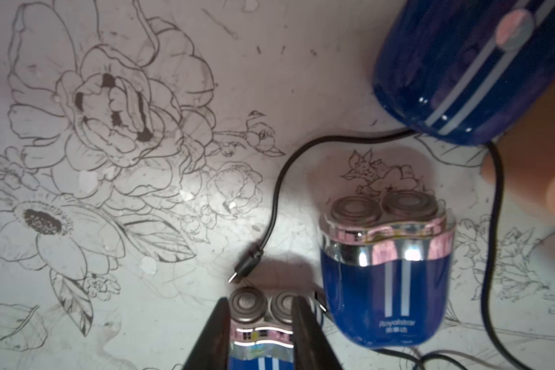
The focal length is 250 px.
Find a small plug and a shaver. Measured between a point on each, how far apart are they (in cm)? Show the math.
Small plug: at (250, 259), depth ≈ 13.7 cm
Shaver: at (387, 246), depth ≈ 9.8 cm
Difference in the image plane ≈ 5.9 cm
Depth difference = 13.7 − 9.8 = 3.9 cm
Total distance = √(difference in the image plane² + depth difference²) = √(5.9² + 3.9²) = 7.1 cm
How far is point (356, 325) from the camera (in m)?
0.11
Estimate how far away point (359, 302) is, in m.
0.11
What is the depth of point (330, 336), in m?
0.16
